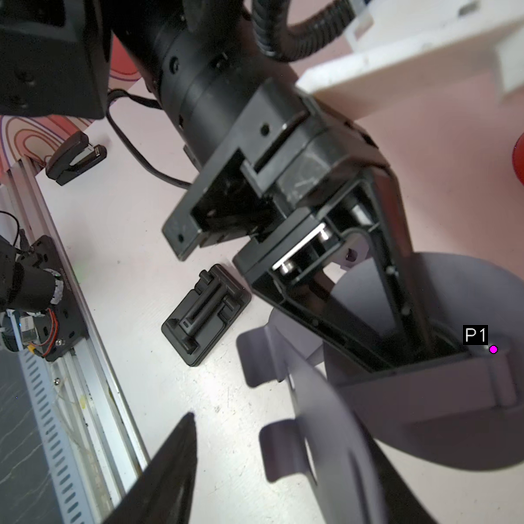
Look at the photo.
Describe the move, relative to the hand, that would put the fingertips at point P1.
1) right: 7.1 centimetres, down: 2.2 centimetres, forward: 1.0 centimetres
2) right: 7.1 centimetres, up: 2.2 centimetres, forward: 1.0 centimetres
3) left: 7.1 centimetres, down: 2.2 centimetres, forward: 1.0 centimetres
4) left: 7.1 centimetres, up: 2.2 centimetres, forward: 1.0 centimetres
2
